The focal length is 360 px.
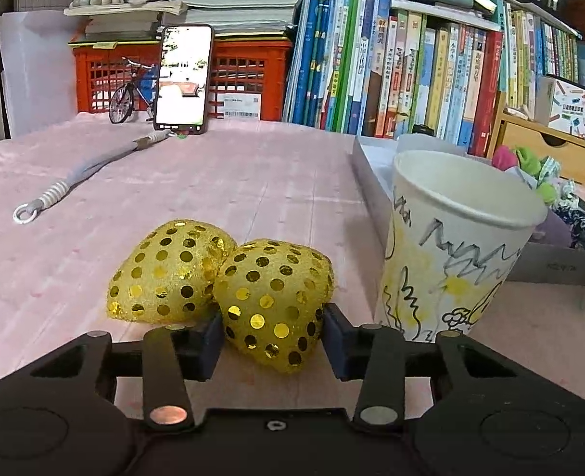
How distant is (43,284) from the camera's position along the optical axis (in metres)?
0.177

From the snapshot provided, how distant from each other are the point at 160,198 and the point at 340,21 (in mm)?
405

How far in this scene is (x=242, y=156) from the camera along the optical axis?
0.399 metres

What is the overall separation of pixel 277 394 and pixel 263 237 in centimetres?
12.9

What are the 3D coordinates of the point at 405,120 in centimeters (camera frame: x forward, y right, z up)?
(57.8, 19.7, 20.2)

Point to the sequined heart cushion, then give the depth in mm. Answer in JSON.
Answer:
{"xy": [276, 299], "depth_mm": 140}

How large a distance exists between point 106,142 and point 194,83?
14.9cm

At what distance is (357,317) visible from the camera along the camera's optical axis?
19.3 centimetres

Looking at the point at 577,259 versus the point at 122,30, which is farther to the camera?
the point at 122,30

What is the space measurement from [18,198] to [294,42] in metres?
0.445

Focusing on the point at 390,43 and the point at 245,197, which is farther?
the point at 390,43

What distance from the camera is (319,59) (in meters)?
0.508

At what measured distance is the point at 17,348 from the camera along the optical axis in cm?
13.4

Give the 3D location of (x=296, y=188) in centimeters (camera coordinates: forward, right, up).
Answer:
(33.6, 0.4, 4.6)

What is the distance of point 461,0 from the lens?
17.76 inches

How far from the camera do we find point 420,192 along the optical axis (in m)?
0.130

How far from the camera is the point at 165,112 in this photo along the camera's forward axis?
470 mm

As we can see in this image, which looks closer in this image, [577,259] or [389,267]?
[389,267]
